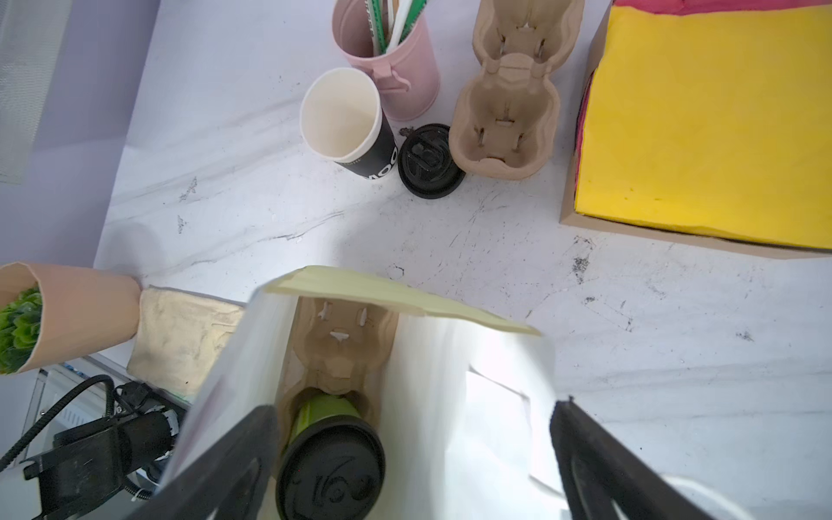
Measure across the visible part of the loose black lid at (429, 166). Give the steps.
True span ≈ 8.7 cm
Edge pixels: (416, 128), (440, 198)
Span in the image = √((440 − 416)² + (198 − 128)²) = 74 px
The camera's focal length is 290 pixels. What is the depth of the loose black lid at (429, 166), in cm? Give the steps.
Distance = focal length × true span / span in the image = 290 × 8.7 / 74 = 34.1 cm
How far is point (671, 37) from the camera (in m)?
0.277
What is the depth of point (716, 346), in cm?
28.8
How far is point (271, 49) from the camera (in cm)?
45.4
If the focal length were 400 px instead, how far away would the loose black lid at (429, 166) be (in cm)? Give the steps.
Distance = focal length × true span / span in the image = 400 × 8.7 / 74 = 47.0 cm
